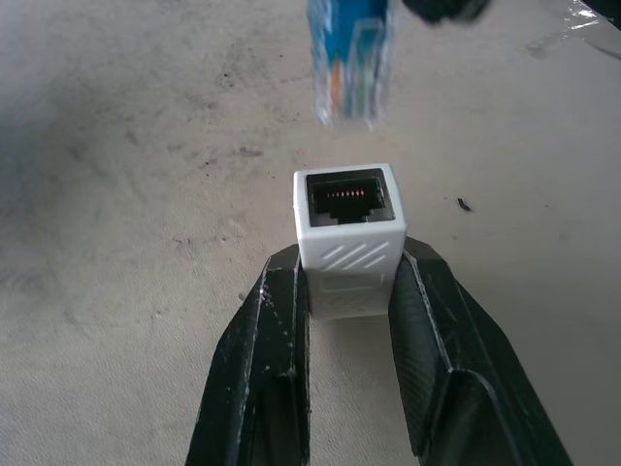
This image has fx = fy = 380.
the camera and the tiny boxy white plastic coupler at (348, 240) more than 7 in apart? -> no
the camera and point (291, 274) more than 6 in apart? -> no
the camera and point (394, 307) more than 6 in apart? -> no
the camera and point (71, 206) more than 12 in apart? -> no
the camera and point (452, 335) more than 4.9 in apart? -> no
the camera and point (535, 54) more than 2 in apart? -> yes
